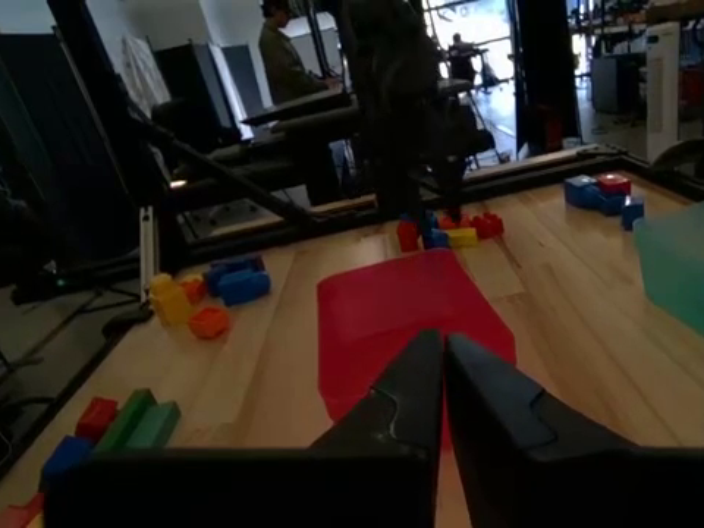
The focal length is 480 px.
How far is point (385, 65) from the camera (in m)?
0.459
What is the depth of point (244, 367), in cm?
46.1
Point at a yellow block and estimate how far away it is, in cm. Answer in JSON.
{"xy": [462, 236], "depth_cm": 60.0}
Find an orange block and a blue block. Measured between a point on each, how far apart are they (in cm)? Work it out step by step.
Orange block: at (209, 323), depth ≈ 52.6 cm
Blue block: at (244, 286), depth ≈ 58.9 cm
Offset in the image plane ≈ 4.3 cm
Depth offset = 58.9 − 52.6 = 6.3 cm
Total distance = √(offset in the image plane² + depth offset²) = √(4.3² + 6.3²) = 7.6 cm
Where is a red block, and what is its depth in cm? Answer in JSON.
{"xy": [100, 411], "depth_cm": 38.5}
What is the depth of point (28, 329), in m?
2.503
